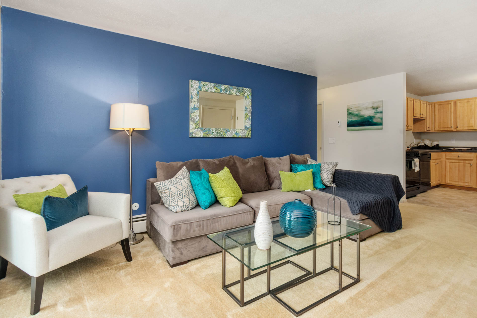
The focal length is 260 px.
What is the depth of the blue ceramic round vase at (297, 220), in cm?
172.8
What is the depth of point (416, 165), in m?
5.023
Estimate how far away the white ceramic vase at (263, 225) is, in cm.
161.0
